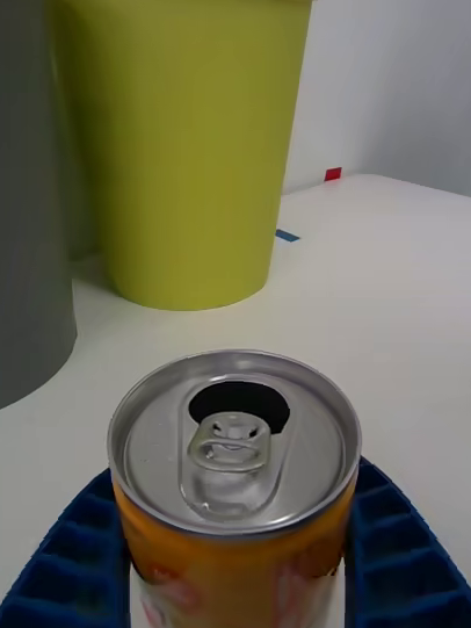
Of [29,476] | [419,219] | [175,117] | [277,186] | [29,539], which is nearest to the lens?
[29,539]

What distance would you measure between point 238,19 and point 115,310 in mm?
235

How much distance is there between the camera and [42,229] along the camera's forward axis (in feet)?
0.884

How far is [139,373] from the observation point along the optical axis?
320 millimetres

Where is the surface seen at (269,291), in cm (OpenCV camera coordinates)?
(3.2, -2.0, 42.2)

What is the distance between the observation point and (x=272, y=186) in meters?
0.370

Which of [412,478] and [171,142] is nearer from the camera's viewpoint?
[412,478]

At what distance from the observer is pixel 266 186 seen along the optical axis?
1.191ft

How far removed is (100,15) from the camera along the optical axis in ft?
0.876

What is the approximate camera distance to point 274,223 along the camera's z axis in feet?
1.331

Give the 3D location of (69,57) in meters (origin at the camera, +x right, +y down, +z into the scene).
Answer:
(-0.107, -0.165, 0.295)

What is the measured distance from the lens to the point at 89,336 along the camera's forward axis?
0.358 meters

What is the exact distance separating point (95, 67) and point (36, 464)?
242 mm

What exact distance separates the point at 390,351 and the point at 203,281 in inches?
6.20

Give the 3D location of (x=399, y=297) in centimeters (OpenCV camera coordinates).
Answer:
(15.0, -1.5, 41.5)

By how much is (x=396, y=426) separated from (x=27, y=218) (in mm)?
247

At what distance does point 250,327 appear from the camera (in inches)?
14.55

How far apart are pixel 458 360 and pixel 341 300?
0.372 ft

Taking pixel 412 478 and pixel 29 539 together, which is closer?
pixel 29 539

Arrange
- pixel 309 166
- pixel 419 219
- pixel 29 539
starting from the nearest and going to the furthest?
pixel 29 539
pixel 419 219
pixel 309 166

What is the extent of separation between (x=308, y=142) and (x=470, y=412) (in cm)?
49.7

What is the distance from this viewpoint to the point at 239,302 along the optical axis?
0.405 meters

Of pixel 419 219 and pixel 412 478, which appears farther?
pixel 419 219
